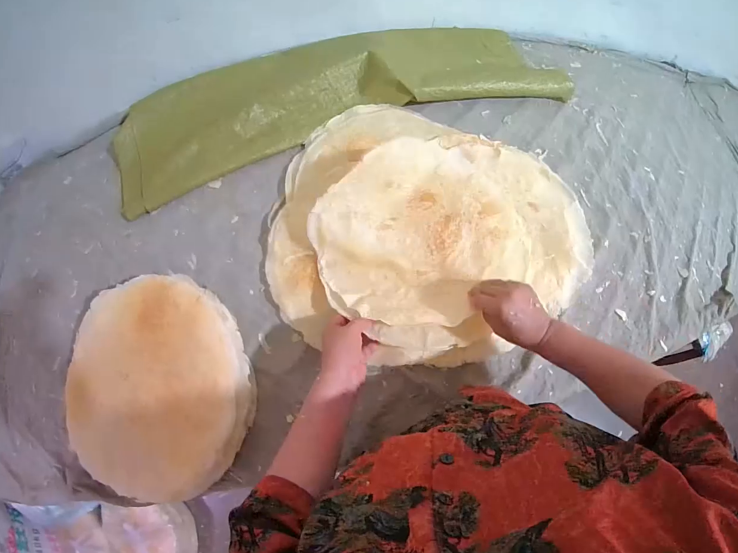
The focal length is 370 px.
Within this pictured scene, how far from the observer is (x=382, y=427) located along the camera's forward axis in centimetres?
53.1

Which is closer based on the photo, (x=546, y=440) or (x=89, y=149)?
(x=546, y=440)

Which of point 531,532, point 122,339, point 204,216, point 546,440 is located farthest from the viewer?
point 204,216

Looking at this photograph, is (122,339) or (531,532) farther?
(122,339)

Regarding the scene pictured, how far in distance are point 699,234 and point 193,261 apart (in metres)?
1.158

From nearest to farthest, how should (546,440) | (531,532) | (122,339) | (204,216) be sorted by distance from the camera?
(531,532) < (546,440) < (122,339) < (204,216)

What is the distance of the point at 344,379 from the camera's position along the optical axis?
44.4 cm

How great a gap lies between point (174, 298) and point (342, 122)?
1.519ft

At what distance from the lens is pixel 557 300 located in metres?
0.561

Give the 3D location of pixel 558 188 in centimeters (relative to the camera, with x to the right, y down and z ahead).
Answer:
(37.8, -18.8, 66.2)

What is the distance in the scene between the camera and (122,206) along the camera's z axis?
0.650m

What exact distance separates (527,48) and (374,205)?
0.737 m

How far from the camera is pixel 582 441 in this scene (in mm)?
256

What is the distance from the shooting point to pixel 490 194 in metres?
0.632

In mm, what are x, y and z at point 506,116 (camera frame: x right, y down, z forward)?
(309, -379, 755)

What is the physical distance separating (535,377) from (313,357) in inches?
14.28

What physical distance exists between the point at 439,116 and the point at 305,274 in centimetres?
46.4

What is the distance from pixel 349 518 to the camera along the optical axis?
250mm

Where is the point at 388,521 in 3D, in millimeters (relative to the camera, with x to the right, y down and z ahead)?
(12, 186, 236)

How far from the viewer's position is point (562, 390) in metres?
0.549

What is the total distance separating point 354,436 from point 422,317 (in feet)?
0.691

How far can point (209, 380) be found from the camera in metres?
0.475

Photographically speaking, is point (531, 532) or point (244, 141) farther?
point (244, 141)
